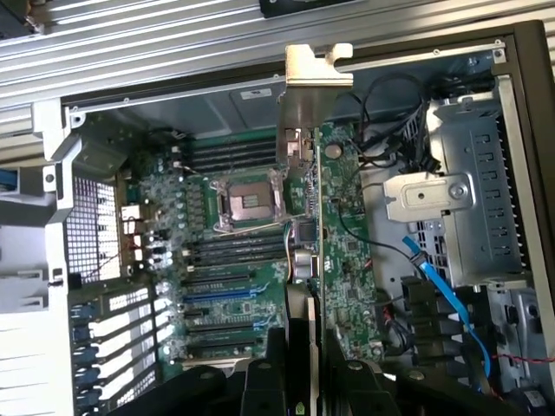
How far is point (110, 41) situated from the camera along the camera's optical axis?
0.503 meters

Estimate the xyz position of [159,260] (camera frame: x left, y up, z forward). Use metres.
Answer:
(0.155, -0.064, 0.448)

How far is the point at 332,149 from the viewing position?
17.02 inches

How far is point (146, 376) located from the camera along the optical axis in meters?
0.408

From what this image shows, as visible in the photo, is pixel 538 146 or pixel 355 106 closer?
pixel 538 146

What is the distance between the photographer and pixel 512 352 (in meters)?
0.315

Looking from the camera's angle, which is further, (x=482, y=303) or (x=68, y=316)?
(x=482, y=303)

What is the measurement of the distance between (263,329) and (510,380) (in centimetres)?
26.2

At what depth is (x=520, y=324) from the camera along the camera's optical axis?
12.12 inches

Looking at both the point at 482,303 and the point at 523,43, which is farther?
the point at 482,303

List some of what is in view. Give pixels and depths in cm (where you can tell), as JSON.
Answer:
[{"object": "square silver processor socket", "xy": [248, 203], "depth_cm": 44.2}, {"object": "GPU card", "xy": [304, 130]}]

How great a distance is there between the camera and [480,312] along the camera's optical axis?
1.062 ft

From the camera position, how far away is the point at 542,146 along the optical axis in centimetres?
26.9

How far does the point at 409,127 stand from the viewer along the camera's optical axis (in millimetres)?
411

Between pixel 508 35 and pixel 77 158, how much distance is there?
405 millimetres

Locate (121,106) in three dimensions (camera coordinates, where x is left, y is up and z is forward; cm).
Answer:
(14.2, 9.7, 31.0)

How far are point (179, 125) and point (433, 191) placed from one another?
0.292m

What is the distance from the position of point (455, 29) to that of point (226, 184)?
14.66 inches
